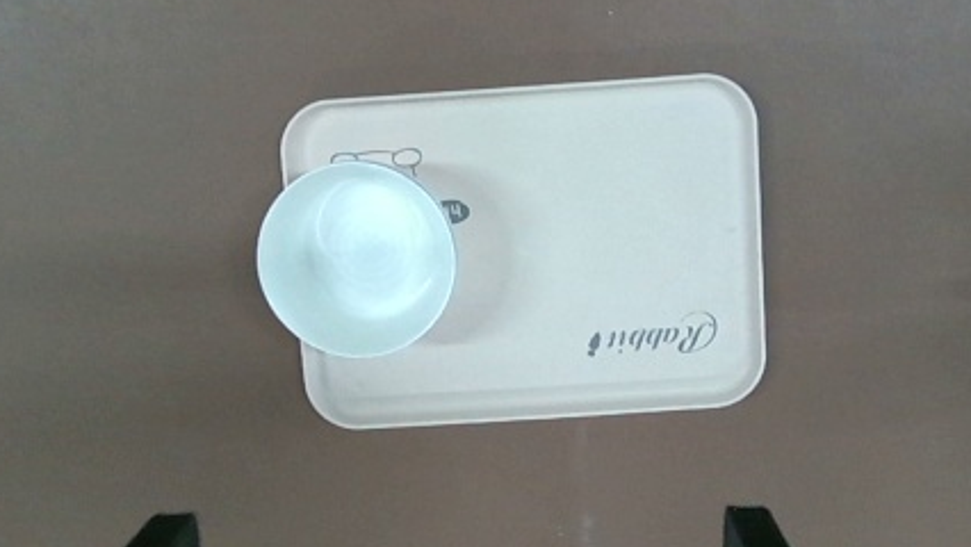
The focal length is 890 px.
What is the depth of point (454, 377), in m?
0.595
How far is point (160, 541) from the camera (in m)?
0.137
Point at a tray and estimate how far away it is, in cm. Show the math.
Location: (598, 199)
Edges: (516, 89), (538, 417)
Span in pixels = √((538 - 516)² + (417 - 89)²) = 329 px
Real span ≈ 22.0 cm
Depth = focal length · real span / span in pixels = 890 · 22.0 / 329 = 59.5 cm
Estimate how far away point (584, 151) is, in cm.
57.4
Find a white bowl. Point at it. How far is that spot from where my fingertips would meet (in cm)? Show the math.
Where the fingertips would meet: pixel (466, 526), depth ≈ 16.4 cm
White bowl: pixel (356, 240), depth ≈ 56.8 cm
Ahead = object depth - fingertip depth = 56.8 - 16.4 = 40.4 cm
Right of the fingertips ≈ -9.6 cm
Down from the fingertips ≈ -3.1 cm
Straight-line distance = √(ahead² + right² + down²) = √(40.4² + (-9.6)² + (-3.1)²) = 41.6 cm
